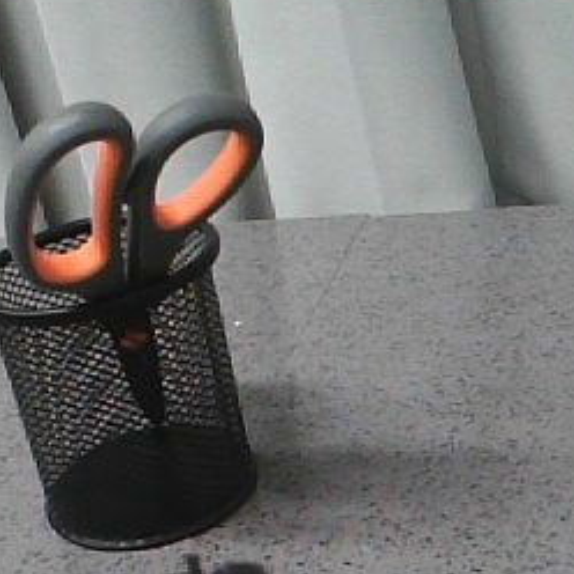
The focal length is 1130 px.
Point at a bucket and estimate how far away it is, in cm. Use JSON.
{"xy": [121, 408], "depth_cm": 38.0}
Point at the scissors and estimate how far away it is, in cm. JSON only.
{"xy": [130, 188], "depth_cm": 32.3}
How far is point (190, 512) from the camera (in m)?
0.40
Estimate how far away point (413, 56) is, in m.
0.61
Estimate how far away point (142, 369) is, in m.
0.38
